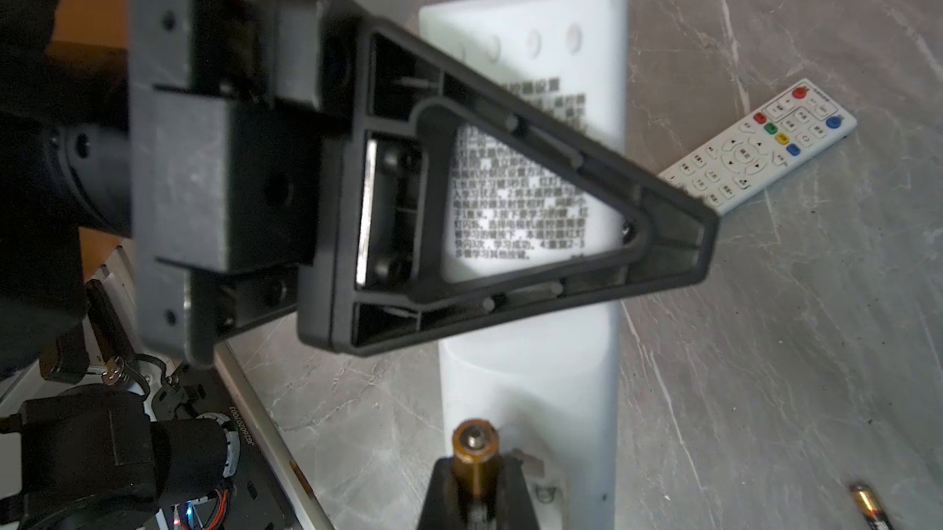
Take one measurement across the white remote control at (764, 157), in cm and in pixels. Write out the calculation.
Physical span ≈ 4.8 cm
Edges: (740, 120), (778, 178)
Apparent span = √((778 - 740)² + (178 - 120)²) = 69 px
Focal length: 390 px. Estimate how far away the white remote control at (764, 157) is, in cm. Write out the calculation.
Depth = focal length × physical span / apparent span = 390 × 4.8 / 69 = 27.1 cm
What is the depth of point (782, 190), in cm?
28.7
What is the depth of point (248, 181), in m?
0.065
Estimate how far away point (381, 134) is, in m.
0.077
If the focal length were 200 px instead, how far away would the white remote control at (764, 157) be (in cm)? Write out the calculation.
Depth = focal length × physical span / apparent span = 200 × 4.8 / 69 = 13.9 cm
